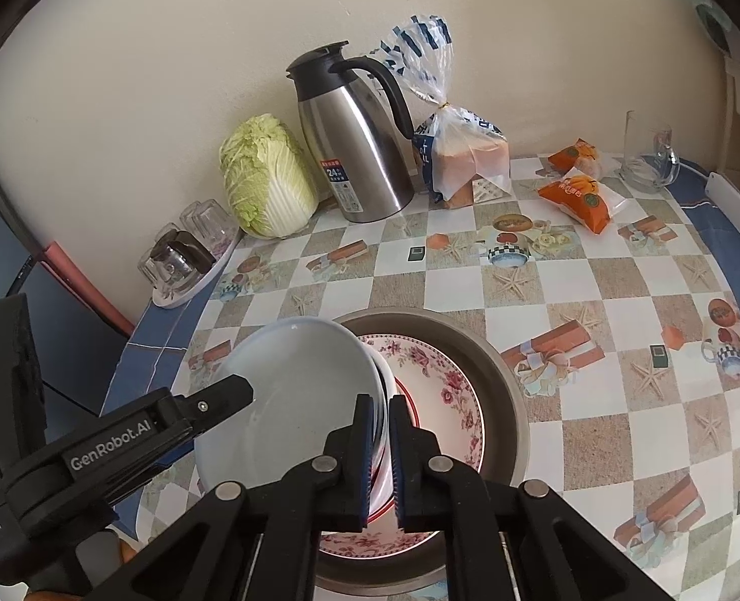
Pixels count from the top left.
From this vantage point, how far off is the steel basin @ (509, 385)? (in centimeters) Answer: 19.2 centimeters
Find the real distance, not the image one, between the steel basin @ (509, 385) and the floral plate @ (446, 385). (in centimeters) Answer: 5.1 centimeters
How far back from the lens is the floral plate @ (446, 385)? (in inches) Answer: 8.9 inches
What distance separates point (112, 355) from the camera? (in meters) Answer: 1.103 meters
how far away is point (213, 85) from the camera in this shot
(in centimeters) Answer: 43.0 centimeters
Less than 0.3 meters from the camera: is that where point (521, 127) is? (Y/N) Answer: N
